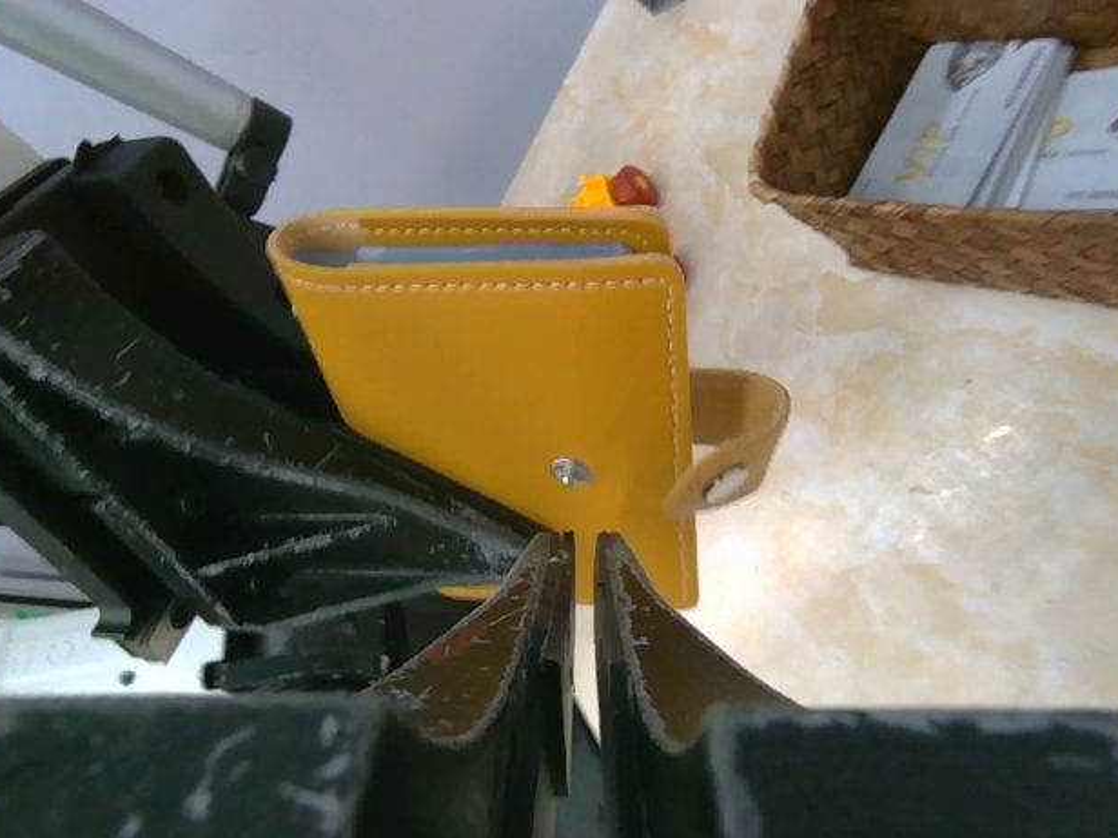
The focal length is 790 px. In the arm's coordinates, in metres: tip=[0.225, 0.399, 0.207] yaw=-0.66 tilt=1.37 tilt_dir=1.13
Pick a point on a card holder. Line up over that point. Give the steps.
Card holder: at (490, 318)
Spot straight below the gripper: (992, 649)
Gap right in the picture ≈ 0.009 m, ignoring height (the point only appears left of the landing spot because of the viewpoint)
Gap up in the picture ≈ 0.034 m
Picture right, in the arm's axes = (cos(yaw), sin(yaw)) = (cos(-0.66), sin(-0.66)) = (0.790, -0.613)
Picture up, in the arm's axes = (-sin(yaw), cos(yaw)) = (0.613, 0.790)
Move = gap right · picture right + gap up · picture up = 0.009 · (0.790, -0.613) + 0.034 · (0.613, 0.790) = (0.028, 0.021) m
Goal = tip + move = (0.225, 0.399) + (0.028, 0.021) = (0.253, 0.420) m
Length of the move = √(0.028² + 0.021²) = 0.035 m
Lined up before the move (within 0.02 m)? 0.035 ≥ 0.02, so no
